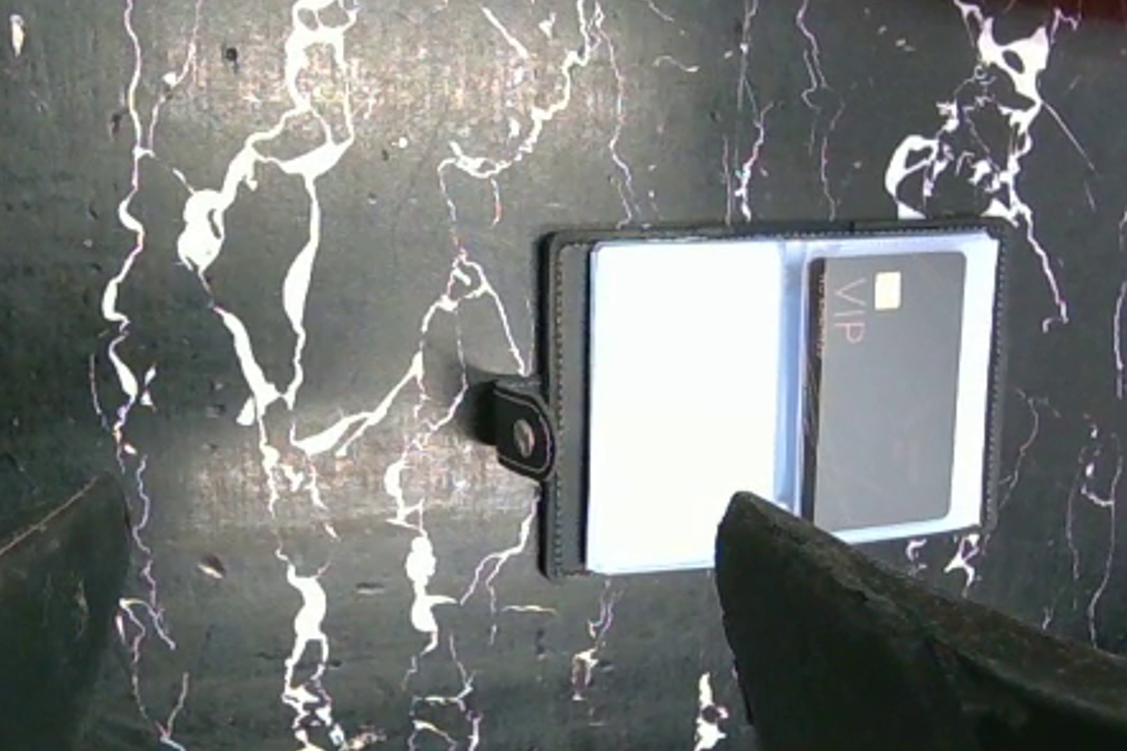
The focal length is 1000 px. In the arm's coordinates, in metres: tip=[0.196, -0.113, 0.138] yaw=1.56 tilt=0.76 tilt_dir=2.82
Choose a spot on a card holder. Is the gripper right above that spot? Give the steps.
Card holder: at (812, 372)
Going straight down, the gripper lands at: (297, 382)
Error right in the picture ≈ 0.152 m
Error up in the picture ≈ -0.001 m
Picture right, in the arm's axes = (cos(yaw), sin(yaw)) = (cos(1.56), sin(1.56)) = (0.011, 1.000)
Picture up, in the arm's axes = (-sin(yaw), cos(yaw)) = (-1.000, 0.011)
Move = error right * picture right + error up * picture up = 0.152 * (0.011, 1.000) + (-0.001) * (-1.000, 0.011) = (0.003, 0.152) m
New position = tip + move = (0.196, -0.113) + (0.003, 0.152) = (0.199, 0.039) m
Length of the move = sqrt(0.003^2 + 0.152^2) = 0.152 m
Lined up (within 0.02 m)? 0.152 >= 0.02, so no
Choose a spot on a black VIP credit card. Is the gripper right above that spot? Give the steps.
Black VIP credit card: at (886, 311)
Going straight down, the gripper lands at: (297, 382)
Error right in the picture ≈ 0.176 m
Error up in the picture ≈ 0.017 m
Picture right, in the arm's axes = (cos(yaw), sin(yaw)) = (cos(1.56), sin(1.56)) = (0.011, 1.000)
Picture up, in the arm's axes = (-sin(yaw), cos(yaw)) = (-1.000, 0.011)
Move = error right * picture right + error up * picture up = 0.176 * (0.011, 1.000) + 0.017 * (-1.000, 0.011) = (-0.015, 0.176) m
New position = tip + move = (0.196, -0.113) + (-0.015, 0.176) = (0.181, 0.063) m
Length of the move = sqrt((-0.015)^2 + 0.176^2) = 0.177 m
Lined up (within 0.02 m)? 0.177 >= 0.02, so no
